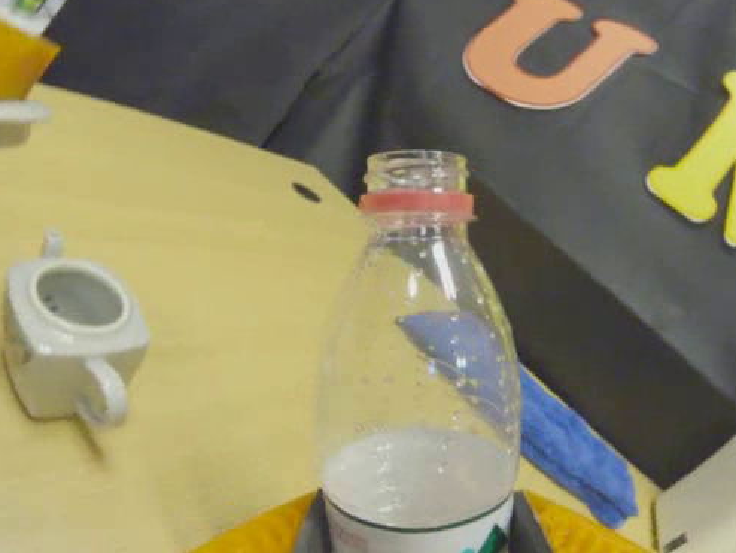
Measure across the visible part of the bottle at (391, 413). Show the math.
Actual size ≈ 5.1 cm
Endpoints: (318, 410), (519, 419)
Size in the image = √((519 - 318)² + (419 - 410)²) = 201 px
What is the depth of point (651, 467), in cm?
60.4
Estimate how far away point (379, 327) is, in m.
0.109
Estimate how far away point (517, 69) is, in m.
0.816
